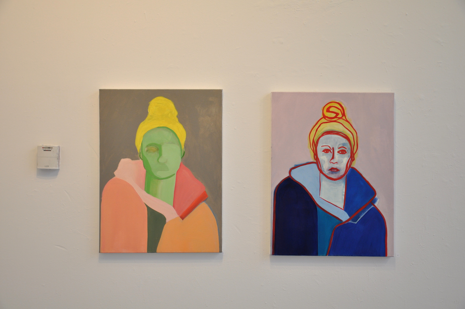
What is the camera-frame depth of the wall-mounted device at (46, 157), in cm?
203.9
